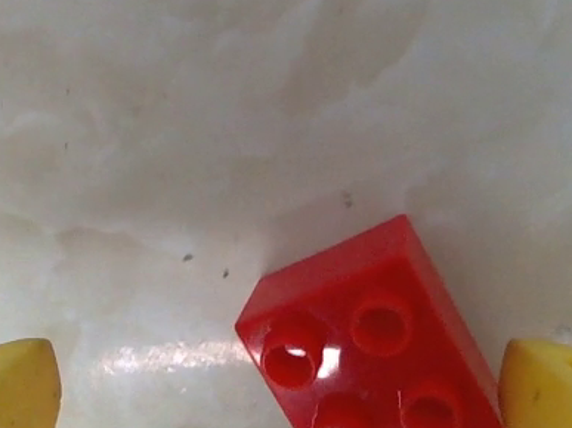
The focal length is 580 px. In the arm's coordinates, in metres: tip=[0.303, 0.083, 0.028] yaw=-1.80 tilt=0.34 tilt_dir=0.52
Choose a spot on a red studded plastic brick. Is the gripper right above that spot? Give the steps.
Red studded plastic brick: at (356, 338)
Going straight down, the gripper lands at: (280, 368)
Gap right in the picture ≈ 0.012 m
Gap up in the picture ≈ 0.008 m
Picture right, in the arm's axes = (cos(yaw), sin(yaw)) = (cos(-1.80), sin(-1.80)) = (-0.227, -0.974)
Picture up, in the arm's axes = (-sin(yaw), cos(yaw)) = (0.974, -0.227)
Move = gap right × picture right + gap up × picture up = 0.012 × (-0.227, -0.974) + 0.008 × (0.974, -0.227) = (0.005, -0.014) m
Goal = tip + move = (0.303, 0.083) + (0.005, -0.014) = (0.308, 0.069) m
Length of the move = √(0.005² + (-0.014)²) = 0.015 m
Lined up (within 0.02 m)? 0.015 < 0.02, so yes
